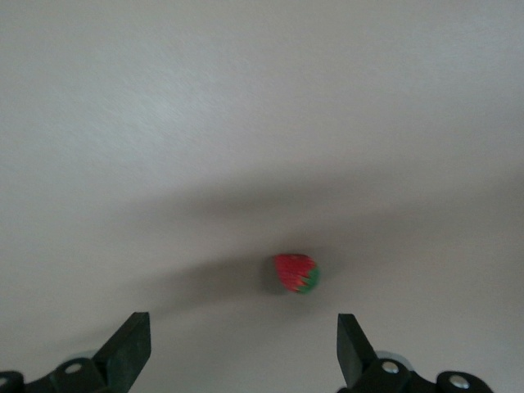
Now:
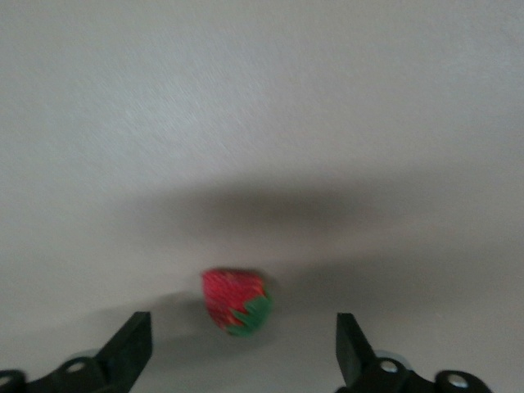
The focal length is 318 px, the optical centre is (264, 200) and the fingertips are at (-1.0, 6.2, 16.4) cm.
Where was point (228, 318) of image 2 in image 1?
[297, 281]
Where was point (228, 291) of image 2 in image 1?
[295, 266]
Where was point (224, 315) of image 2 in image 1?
[294, 280]
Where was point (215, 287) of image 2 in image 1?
[285, 264]
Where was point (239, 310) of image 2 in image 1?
[305, 276]
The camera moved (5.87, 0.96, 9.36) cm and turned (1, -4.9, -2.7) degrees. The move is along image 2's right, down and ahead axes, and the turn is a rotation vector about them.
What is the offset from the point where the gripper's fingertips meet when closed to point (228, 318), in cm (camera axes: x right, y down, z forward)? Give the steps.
In image 1: (297, 281)
Lens distortion: small
With the camera's turn undone = (297, 281) rotated by (-1, 4.9, 2.7) degrees = (321, 290)
Shift in x = 321 − 228 = 93 px
Pixels from centre = 321 − 264 = 57 px
Depth = (focal length × move right − pixels from centre × move ahead) ÷ shift = (318 × 5.87 − 57 × 9.36) ÷ 93 = (1866.66 − 533.52) ÷ 93 = 1333.14 ÷ 93 = 14.3 cm
Right of the camera = (x − centre x) × depth ÷ focal length = (228 − 264) × 14.3 ÷ 318 = -1.6 cm
Down from the camera = (y − centre y) × depth ÷ focal length = (318 − 200) × 14.3 ÷ 318 = 5.3 cm
From the fingertips = (right, down, depth) − fingertips = (-1.6, 5.3, 14.3) − (-1.0, 6.2, 16.4) = (-0.6, -0.9, -2.1) cm
Would the fingertips close on that exact spot? maybe
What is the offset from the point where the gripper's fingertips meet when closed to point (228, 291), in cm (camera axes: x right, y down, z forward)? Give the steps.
In image 1: (295, 266)
Lens distortion: small
With the camera's turn undone = (295, 266) rotated by (-1, 4.9, 2.7) degrees = (320, 275)
Shift in x = 320 − 228 = 92 px
Pixels from centre = 320 − 264 = 56 px
Depth = (focal length × move right − pixels from centre × move ahead) ÷ shift = (318 × 5.87 − 56 × 9.36) ÷ 92 = (1866.66 − 524.16) ÷ 92 = 1342.5 ÷ 92 = 14.6 cm
Right of the camera = (x − centre x) × depth ÷ focal length = (228 − 264) × 14.6 ÷ 318 = -1.7 cm
Down from the camera = (y − centre y) × depth ÷ focal length = (291 − 200) × 14.6 ÷ 318 = 4.2 cm
From the fingertips = (right, down, depth) − fingertips = (-1.7, 4.2, 14.6) − (-1.0, 6.2, 16.4) = (-0.7, -2.0, -1.8) cm
Would the fingertips close on that exact spot? no
